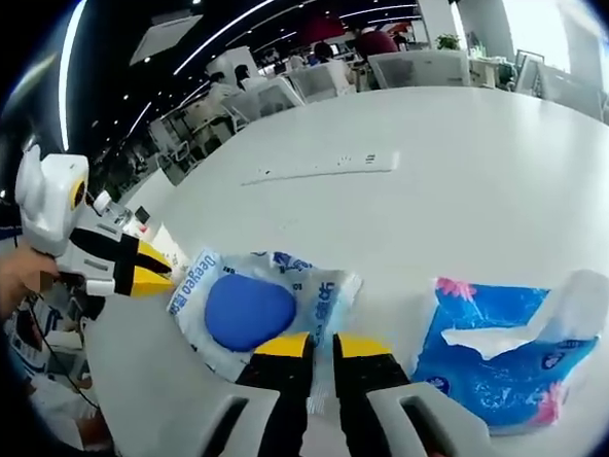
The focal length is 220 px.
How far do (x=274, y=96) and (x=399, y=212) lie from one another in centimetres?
96.9

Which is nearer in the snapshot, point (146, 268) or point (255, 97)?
point (146, 268)

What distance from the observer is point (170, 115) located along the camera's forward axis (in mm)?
3976

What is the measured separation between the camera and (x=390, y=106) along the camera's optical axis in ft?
1.72

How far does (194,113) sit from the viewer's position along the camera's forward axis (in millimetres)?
3930

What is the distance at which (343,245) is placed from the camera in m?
0.24

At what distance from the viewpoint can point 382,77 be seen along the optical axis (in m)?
0.78

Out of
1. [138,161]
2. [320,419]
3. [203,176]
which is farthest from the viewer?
[138,161]

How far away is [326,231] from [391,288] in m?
0.11

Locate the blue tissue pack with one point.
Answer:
(505, 341)

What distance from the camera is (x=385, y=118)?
0.46m

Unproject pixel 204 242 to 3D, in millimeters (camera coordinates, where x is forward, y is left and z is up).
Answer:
(356, 178, -23)

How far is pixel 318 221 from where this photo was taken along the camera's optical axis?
0.28 meters

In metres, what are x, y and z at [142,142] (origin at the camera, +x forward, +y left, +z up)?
(3.805, 3.877, 2.063)

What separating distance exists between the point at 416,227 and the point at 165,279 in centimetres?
28.0

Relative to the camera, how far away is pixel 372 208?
25.8 centimetres

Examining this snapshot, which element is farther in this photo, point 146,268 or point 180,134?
point 180,134

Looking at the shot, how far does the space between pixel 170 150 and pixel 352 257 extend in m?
5.35
